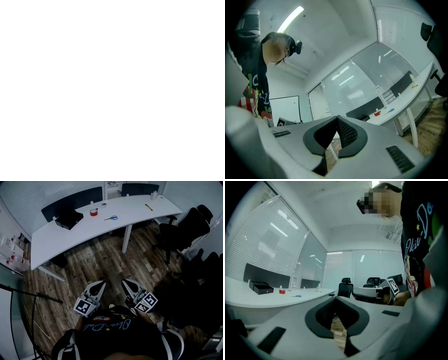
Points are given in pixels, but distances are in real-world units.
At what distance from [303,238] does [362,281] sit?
7.225ft

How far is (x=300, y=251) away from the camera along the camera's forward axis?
1.085 meters

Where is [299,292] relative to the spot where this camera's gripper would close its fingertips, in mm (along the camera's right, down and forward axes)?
(-633, 358, 640)

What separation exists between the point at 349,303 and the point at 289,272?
1.220m

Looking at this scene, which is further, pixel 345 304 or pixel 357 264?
pixel 357 264

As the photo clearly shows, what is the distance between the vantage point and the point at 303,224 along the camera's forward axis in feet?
3.352

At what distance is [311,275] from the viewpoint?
1453 millimetres

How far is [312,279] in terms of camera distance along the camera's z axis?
150.0cm

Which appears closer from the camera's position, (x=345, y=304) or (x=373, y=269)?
(x=345, y=304)

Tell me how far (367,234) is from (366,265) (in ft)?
5.464

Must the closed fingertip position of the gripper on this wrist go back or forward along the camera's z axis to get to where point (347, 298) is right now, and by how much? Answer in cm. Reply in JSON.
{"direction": "back", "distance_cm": 1.8}

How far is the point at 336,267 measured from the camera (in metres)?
2.076

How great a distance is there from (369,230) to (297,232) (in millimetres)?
3164

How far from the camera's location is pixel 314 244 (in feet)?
5.105

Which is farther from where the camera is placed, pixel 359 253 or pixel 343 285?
pixel 359 253

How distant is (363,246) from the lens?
2002mm

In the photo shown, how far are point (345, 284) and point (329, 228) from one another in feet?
9.636

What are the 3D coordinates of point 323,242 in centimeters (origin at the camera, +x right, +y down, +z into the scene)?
(-51.7, -109.4, 202.2)

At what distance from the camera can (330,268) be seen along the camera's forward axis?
7.003 ft

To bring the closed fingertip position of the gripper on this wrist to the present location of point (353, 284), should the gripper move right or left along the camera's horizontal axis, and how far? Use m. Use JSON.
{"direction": "right", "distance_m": 0.612}

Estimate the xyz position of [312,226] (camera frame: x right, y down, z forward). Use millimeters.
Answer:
(-753, -1364, 1320)

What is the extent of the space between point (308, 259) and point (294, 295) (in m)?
0.994

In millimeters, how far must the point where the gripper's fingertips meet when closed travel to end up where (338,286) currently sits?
1841

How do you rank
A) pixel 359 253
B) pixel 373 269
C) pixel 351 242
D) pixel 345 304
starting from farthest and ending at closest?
1. pixel 351 242
2. pixel 359 253
3. pixel 373 269
4. pixel 345 304

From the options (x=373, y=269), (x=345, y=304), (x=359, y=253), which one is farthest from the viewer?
(x=359, y=253)

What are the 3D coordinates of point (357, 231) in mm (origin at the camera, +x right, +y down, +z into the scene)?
(1134, -1930, 2254)

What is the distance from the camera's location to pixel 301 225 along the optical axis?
966mm
